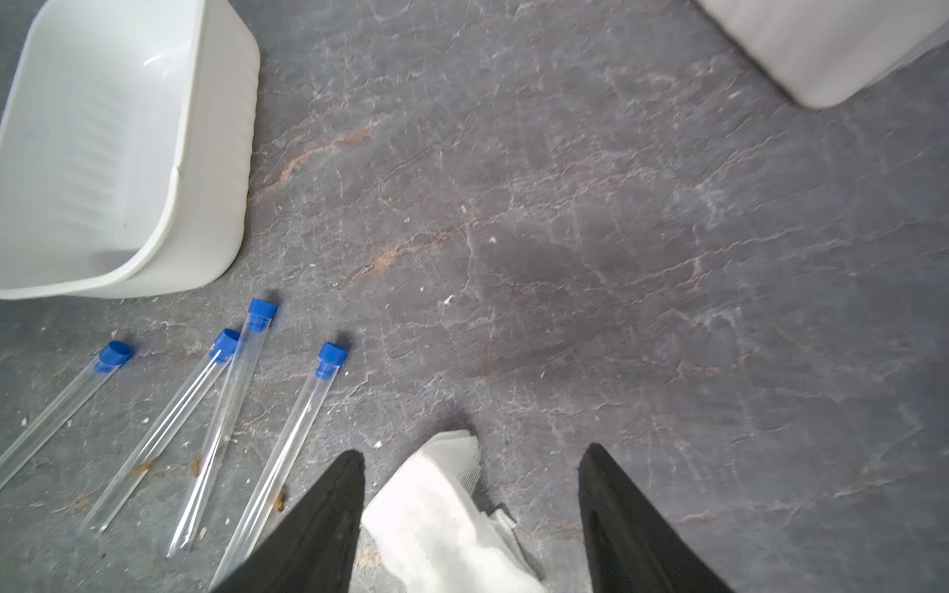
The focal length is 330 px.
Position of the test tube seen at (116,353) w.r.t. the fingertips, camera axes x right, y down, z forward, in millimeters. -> (-263, -4, 153)
